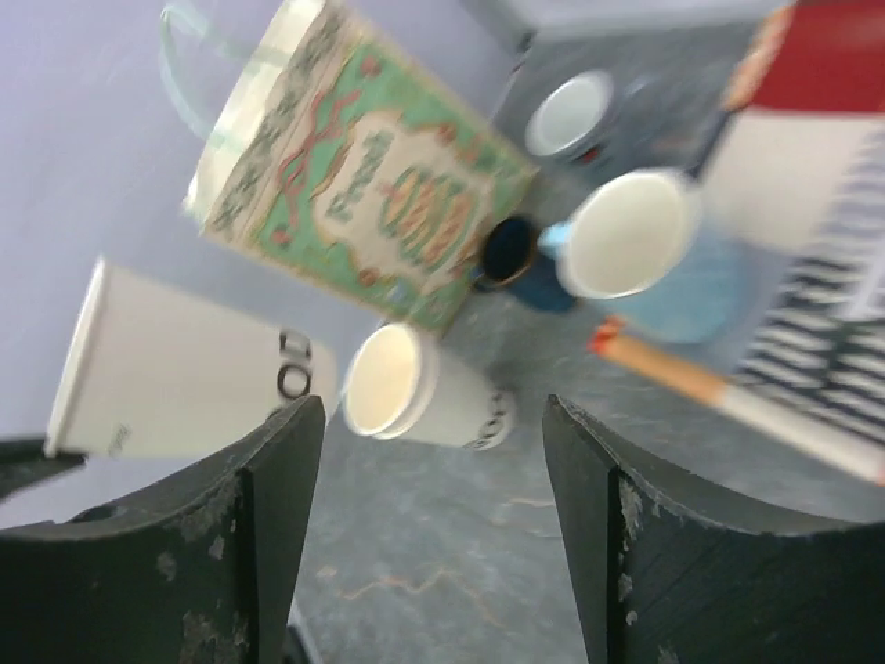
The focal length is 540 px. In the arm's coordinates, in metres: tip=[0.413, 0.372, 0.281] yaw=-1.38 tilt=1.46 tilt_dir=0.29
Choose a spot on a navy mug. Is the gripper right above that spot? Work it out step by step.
Navy mug: at (542, 291)
Where the gripper would land: (746, 541)
Error right in the picture ≈ -0.084 m
Error up in the picture ≈ 0.197 m
Picture right, in the arm's axes = (cos(yaw), sin(yaw)) = (cos(-1.38), sin(-1.38)) = (0.190, -0.982)
Picture up, in the arm's axes = (-sin(yaw), cos(yaw)) = (0.982, 0.190)
Move = error right × picture right + error up × picture up = -0.084 × (0.190, -0.982) + 0.197 × (0.982, 0.190) = (0.177, 0.120) m
New position = tip + move = (0.413, 0.372) + (0.177, 0.120) = (0.590, 0.492) m
Length of the move = √(0.177² + 0.120²) = 0.214 m
Lined up (within 0.02 m)? 0.214 ≥ 0.02, so no
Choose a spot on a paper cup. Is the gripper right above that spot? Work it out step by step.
Paper cup: at (410, 390)
Where the gripper would land: (746, 541)
Error right in the picture ≈ -0.159 m
Error up in the picture ≈ 0.109 m
Picture right, in the arm's axes = (cos(yaw), sin(yaw)) = (cos(-1.38), sin(-1.38)) = (0.190, -0.982)
Picture up, in the arm's axes = (-sin(yaw), cos(yaw)) = (0.982, 0.190)
Move = error right × picture right + error up × picture up = -0.159 × (0.190, -0.982) + 0.109 × (0.982, 0.190) = (0.077, 0.177) m
New position = tip + move = (0.413, 0.372) + (0.077, 0.177) = (0.490, 0.549) m
Length of the move = √(0.077² + 0.177²) = 0.193 m
Lined up (within 0.02 m)? 0.193 ≥ 0.02, so no
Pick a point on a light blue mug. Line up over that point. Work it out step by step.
Light blue mug: at (643, 249)
Where the gripper would land: (746, 541)
Error right in the picture ≈ 0.018 m (measured parallel to the ground, though from here the point appears left of the landing spot)
Error up in the picture ≈ 0.144 m
Picture right, in the arm's axes = (cos(yaw), sin(yaw)) = (cos(-1.38), sin(-1.38)) = (0.190, -0.982)
Picture up, in the arm's axes = (-sin(yaw), cos(yaw)) = (0.982, 0.190)
Move = error right × picture right + error up × picture up = 0.018 × (0.190, -0.982) + 0.144 × (0.982, 0.190) = (0.145, 0.010) m
New position = tip + move = (0.413, 0.372) + (0.145, 0.010) = (0.558, 0.382) m
Length of the move = √(0.145² + 0.010²) = 0.145 m
Lined up before moving (within 0.02 m)? 0.145 ≥ 0.02, so no
